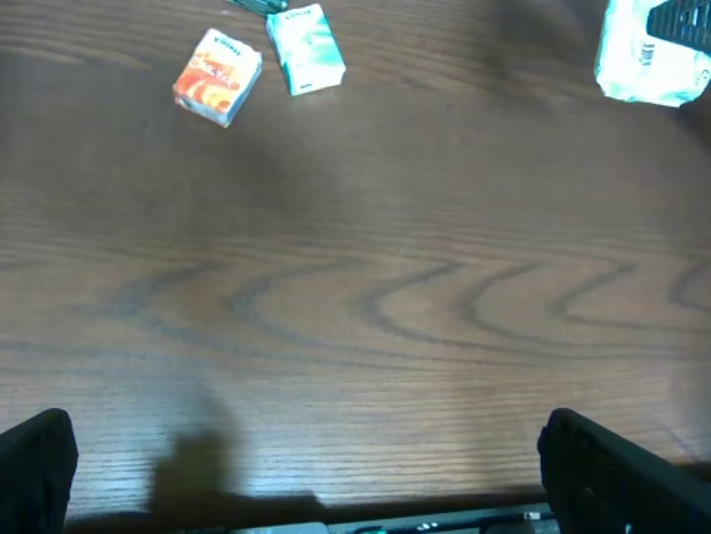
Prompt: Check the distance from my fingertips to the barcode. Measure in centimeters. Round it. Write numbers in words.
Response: thirty-two centimetres

